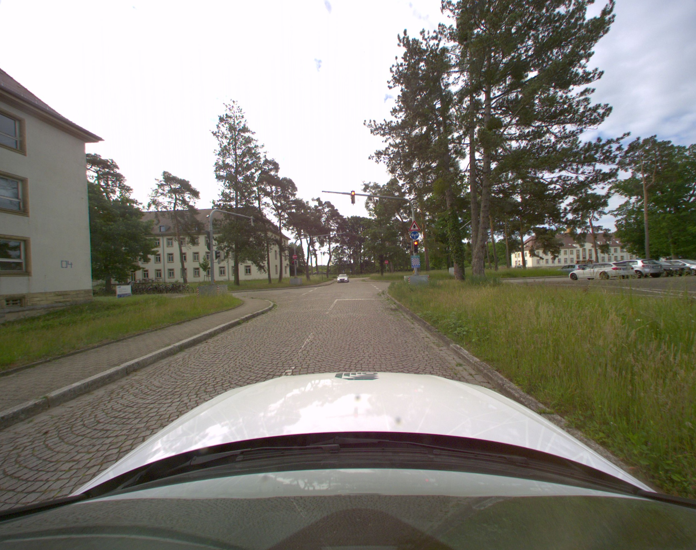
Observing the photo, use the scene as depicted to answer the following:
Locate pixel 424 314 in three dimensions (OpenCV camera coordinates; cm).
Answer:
(222, 125, 810)

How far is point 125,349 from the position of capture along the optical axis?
577 cm

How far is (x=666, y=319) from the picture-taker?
353cm

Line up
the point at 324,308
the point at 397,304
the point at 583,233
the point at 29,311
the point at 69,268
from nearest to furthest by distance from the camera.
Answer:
the point at 324,308 → the point at 397,304 → the point at 29,311 → the point at 69,268 → the point at 583,233

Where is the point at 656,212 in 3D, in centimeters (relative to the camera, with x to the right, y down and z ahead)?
(7000, -1387, 6010)

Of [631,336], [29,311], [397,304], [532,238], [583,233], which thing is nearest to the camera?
[631,336]

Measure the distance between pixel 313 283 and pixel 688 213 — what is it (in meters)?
82.0

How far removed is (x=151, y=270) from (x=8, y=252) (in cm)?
4855

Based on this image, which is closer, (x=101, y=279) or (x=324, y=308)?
(x=324, y=308)

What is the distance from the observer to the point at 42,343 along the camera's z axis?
5.39 m

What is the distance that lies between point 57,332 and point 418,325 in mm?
9892

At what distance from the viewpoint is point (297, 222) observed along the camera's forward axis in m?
35.9

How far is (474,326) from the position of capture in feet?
17.3

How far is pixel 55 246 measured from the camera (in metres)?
16.6

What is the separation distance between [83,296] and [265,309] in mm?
16096

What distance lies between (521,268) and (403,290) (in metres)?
27.7

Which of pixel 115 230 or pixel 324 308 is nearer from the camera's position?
pixel 324 308

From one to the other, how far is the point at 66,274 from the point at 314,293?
16.3 meters

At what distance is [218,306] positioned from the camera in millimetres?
12078

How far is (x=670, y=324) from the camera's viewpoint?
3534 millimetres

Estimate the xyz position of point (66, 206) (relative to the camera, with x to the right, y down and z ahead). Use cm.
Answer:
(-1912, -440, 1739)

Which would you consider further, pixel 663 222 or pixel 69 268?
pixel 663 222

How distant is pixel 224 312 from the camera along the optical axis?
11.0m
